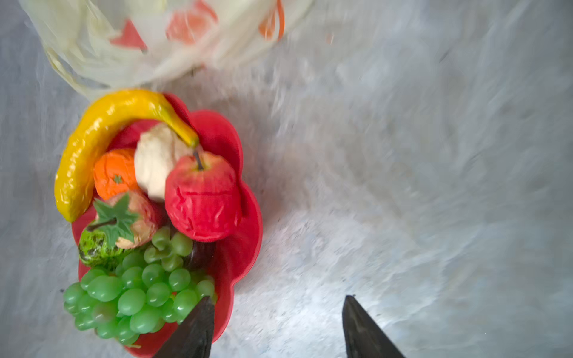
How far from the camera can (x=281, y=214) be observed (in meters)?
0.215

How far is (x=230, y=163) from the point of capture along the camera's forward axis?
188 millimetres

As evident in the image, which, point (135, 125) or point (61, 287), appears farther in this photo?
point (61, 287)

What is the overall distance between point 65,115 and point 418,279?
569 millimetres

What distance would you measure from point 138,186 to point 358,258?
22.3cm

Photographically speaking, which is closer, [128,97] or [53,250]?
[128,97]

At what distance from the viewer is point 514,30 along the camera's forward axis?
15.6 centimetres

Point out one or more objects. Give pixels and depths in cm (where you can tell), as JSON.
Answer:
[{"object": "glossy yellow toy banana", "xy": [92, 130], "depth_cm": 20.7}, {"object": "thin pale-yellow plastic bag", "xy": [92, 46]}]

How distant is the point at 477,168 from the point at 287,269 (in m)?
0.184

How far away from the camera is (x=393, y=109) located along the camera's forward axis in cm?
18.2

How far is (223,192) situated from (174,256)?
0.073m

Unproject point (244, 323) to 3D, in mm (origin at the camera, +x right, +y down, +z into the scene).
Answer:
(-38, 141, 225)

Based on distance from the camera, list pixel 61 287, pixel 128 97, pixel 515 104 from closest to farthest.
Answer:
pixel 515 104
pixel 128 97
pixel 61 287

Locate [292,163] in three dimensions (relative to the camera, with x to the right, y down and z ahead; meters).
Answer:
(0.015, -0.024, 0.212)

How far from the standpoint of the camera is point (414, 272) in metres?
0.173

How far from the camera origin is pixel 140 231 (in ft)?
0.596

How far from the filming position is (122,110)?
20.0 centimetres

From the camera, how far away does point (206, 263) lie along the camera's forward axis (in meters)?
0.192
